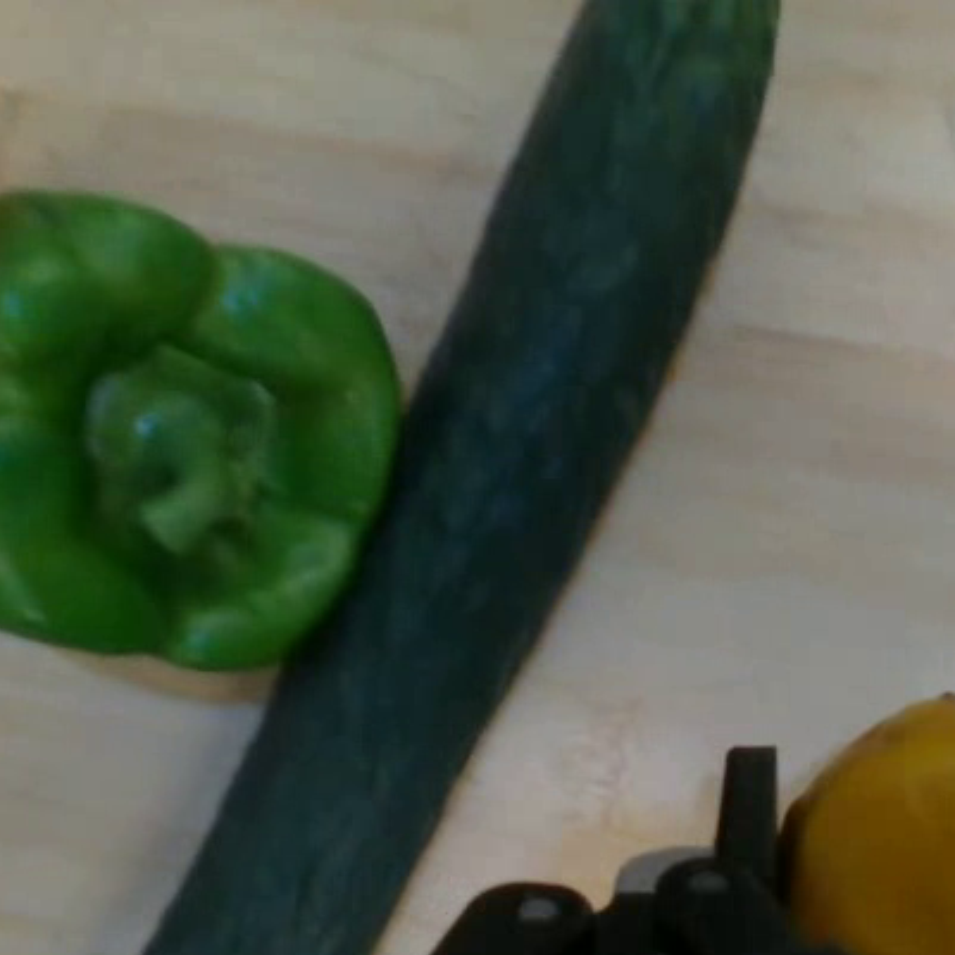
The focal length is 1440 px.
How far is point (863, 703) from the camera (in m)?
0.265
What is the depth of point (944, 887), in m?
0.153
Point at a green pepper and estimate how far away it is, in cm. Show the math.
Location: (160, 410)
Edges: (108, 651), (183, 227)
Size in the image = √((183 - 108)² + (651 - 227)²) = 431 px
Real size ≈ 6.6 cm
Depth = focal length × real size / size in the image = 1440 × 6.6 / 431 = 22.1 cm
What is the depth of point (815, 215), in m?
0.281
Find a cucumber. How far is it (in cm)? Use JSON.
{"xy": [620, 189], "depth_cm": 24.9}
